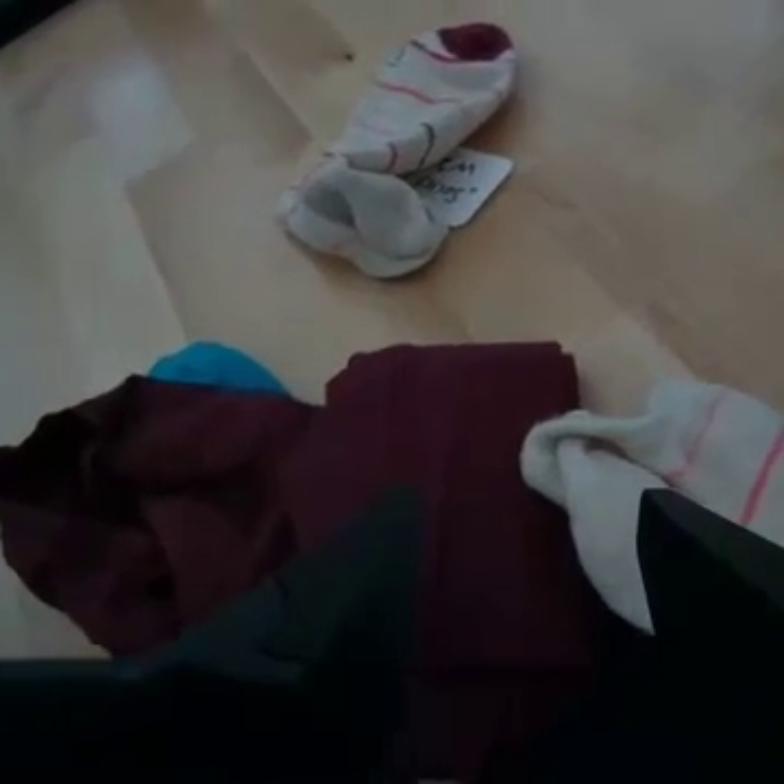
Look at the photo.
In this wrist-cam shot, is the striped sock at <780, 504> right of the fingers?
yep
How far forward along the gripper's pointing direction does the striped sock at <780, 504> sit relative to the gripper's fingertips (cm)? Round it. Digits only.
5
